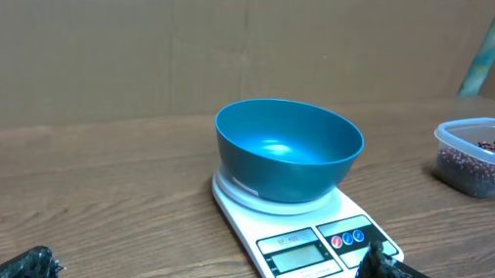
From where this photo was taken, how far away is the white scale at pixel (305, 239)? The depth is 12.8 inches.
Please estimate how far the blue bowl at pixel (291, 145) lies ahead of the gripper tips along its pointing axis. Approximately 13.0 inches.
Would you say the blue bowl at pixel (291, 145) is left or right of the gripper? Right!
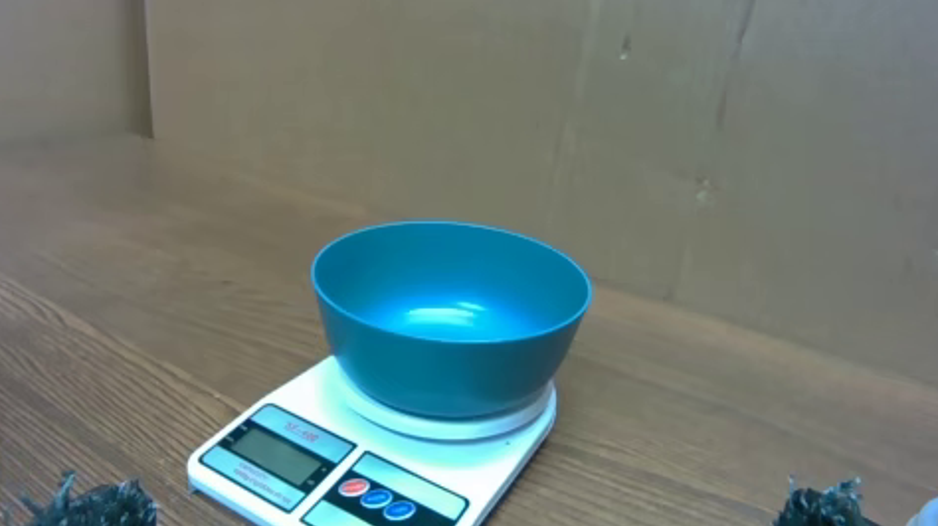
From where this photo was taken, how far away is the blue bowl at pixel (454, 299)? The depth is 18.3 inches.
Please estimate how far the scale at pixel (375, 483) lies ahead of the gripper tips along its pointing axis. Approximately 7.5 inches.
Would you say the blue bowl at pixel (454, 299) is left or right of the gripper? Left!
